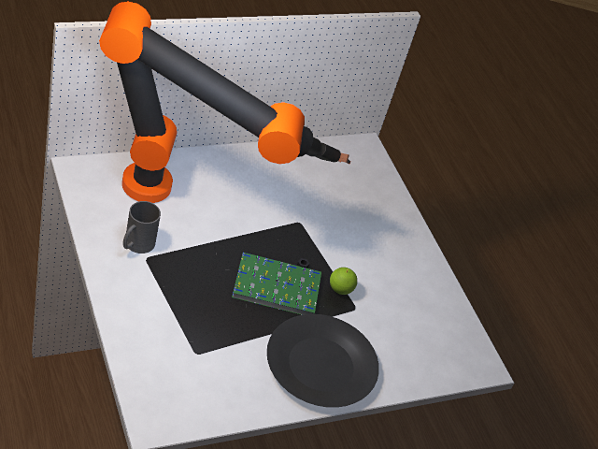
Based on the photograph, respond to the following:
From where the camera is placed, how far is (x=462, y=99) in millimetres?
4884

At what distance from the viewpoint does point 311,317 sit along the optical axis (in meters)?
2.64

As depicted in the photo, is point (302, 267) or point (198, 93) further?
point (302, 267)

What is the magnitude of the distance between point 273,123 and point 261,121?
0.094 feet

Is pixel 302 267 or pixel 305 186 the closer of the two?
pixel 302 267

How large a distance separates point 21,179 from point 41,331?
808 millimetres

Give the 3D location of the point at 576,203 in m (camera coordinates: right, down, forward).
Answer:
(1.151, -0.087, 4.553)

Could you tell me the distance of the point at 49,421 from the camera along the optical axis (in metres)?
3.31

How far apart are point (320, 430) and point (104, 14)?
2.21 metres

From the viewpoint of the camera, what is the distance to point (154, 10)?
15.920 ft

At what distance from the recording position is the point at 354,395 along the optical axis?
2514 mm

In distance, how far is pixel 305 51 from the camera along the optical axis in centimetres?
288.2

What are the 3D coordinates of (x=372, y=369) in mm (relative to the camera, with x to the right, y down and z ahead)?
(172, 340, 2573)

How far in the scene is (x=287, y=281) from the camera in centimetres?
270.5

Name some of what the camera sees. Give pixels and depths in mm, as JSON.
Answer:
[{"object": "plate", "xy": [322, 360], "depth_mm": 2579}]

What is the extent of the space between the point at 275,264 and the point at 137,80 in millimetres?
562

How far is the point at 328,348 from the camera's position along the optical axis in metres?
2.61

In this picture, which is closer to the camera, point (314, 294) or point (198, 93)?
point (198, 93)
